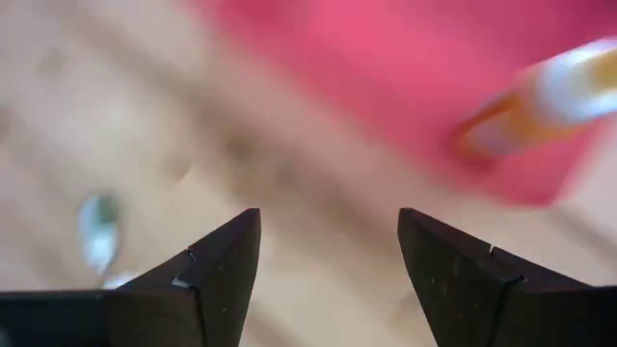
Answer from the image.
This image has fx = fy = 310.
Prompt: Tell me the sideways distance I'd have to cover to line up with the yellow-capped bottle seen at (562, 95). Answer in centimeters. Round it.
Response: Right by 8 cm

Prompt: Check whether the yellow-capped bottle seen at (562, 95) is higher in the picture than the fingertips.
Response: Yes

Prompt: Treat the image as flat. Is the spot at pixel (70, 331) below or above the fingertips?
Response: Below

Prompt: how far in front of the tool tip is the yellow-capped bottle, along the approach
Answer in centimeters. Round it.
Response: 2 cm

